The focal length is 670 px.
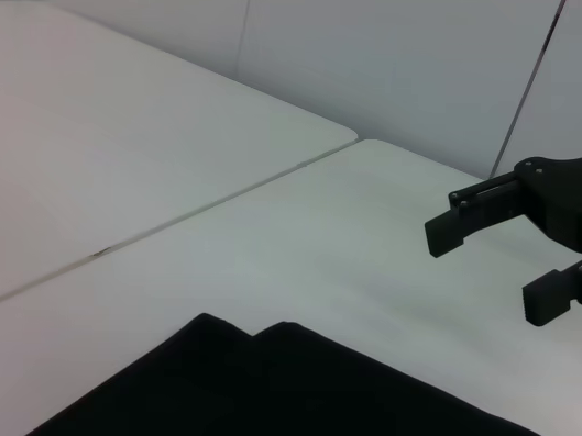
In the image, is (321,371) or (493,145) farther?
(493,145)

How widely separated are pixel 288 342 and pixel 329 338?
33 mm

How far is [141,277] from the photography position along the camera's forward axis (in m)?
0.446

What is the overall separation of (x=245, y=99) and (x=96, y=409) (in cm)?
58.5

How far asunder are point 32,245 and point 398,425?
0.261 metres

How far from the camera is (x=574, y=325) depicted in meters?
0.533

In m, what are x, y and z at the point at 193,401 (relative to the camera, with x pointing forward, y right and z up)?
(0.341, -0.050, -0.093)

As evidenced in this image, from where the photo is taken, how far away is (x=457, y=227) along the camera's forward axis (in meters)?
0.376

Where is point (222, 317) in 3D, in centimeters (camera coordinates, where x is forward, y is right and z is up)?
(42.8, -4.4, -6.4)

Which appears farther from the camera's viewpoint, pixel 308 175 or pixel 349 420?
pixel 308 175

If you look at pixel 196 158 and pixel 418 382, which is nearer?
pixel 418 382

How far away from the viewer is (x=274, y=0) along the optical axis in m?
0.875

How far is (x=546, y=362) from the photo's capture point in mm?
474

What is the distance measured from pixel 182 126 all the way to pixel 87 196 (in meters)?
0.206

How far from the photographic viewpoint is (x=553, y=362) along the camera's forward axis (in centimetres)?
47.6

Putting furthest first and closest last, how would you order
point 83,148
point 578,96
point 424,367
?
1. point 578,96
2. point 83,148
3. point 424,367

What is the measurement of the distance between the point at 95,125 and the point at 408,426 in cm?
43.5

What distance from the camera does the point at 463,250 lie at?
61.0 centimetres

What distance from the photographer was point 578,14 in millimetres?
722

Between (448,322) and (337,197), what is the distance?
19.9cm

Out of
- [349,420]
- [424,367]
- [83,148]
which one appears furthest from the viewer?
[83,148]

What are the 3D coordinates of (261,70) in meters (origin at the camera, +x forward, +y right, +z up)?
(0.916, -0.040, 0.201)

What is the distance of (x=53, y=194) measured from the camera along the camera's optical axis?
1.680 ft
